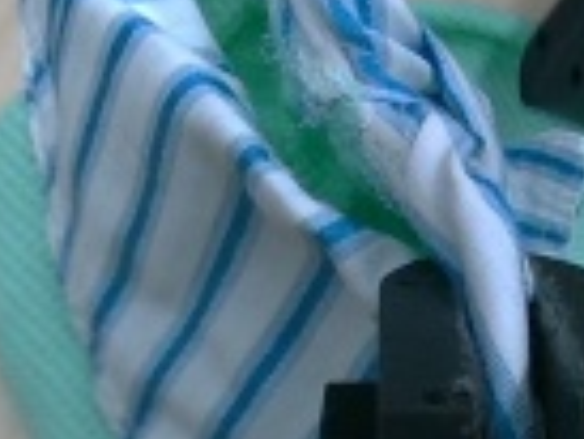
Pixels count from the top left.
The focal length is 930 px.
Operator: From the camera, how far is point column 104, row 317, in mm? A rough figure will do.
Robot: about 146 mm
Operator: Depth of point column 176, row 407 from the viewer, in mm? A rough figure will do.
Robot: about 135 mm
Operator: Kindly provide the distance between point column 104, row 317 and point column 445, row 159. Answer in mm. A rough figure will do.
Robot: about 70 mm
Operator: Could you check which is nearer to the camera, point column 492, row 291 or point column 283, row 360?
Robot: point column 492, row 291
Operator: Please give distance of point column 492, row 291 from point column 283, row 360. Answer in mm. A rough figure will do.
Robot: about 36 mm
Operator: How far does point column 458, row 274 lie from the point of view of this shot, in mm? A rough figure will do.
Robot: about 93 mm
Operator: How far is it from point column 436, row 206 over to point column 176, row 407, in mm? A rough figure will do.
Robot: about 59 mm
Operator: Report the depth value at point column 445, row 159. Answer in mm. A rough figure will do.
Robot: about 97 mm
